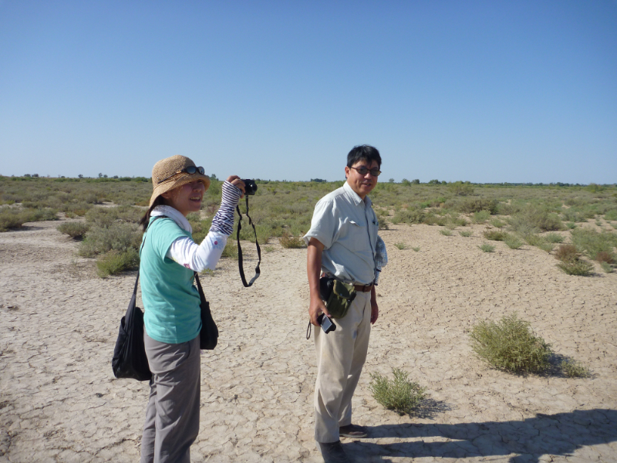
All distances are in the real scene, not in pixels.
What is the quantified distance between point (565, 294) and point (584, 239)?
4919 millimetres

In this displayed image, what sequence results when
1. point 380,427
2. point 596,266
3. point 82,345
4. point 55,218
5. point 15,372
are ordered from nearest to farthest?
point 380,427
point 15,372
point 82,345
point 596,266
point 55,218

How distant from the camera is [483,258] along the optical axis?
9609mm

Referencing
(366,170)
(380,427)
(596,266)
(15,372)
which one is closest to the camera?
(366,170)

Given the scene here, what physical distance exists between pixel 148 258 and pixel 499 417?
3154 millimetres

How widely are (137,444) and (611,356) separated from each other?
5102 mm

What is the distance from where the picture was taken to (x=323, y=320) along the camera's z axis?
7.52ft

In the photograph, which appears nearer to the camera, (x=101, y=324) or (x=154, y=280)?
(x=154, y=280)

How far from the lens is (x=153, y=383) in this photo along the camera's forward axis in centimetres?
202

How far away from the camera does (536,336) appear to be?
4.91m

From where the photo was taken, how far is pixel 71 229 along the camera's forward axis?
11453mm

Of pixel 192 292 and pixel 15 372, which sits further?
pixel 15 372

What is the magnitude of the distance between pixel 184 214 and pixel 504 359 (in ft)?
12.3

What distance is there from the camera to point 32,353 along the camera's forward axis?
4227 mm

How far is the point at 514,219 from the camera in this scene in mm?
15820

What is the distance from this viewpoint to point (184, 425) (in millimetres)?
1831

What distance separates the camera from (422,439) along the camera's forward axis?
289 centimetres

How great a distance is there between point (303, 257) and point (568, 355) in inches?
261

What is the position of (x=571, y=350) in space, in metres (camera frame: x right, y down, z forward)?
(3.20, 1.45, 4.51)

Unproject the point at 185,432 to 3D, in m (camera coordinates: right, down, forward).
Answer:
(-0.61, 1.00, 1.85)

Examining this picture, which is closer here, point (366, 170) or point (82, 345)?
point (366, 170)

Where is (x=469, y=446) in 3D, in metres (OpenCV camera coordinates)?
(1.22, 1.62, 2.81)

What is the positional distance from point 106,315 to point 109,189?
38.4 metres
